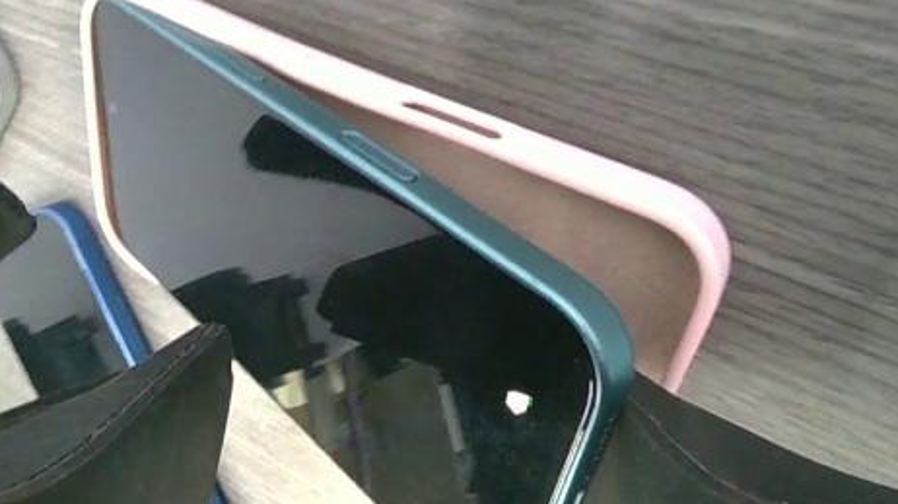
Should a hand pushing the blue-edged phone seen at [76, 335] toward the gripper rest on its left side, camera's view?
yes
If this image were split down the middle into two tiles, which tile would lack the part of the pink phone case seen at [632, 232], right or left?
left
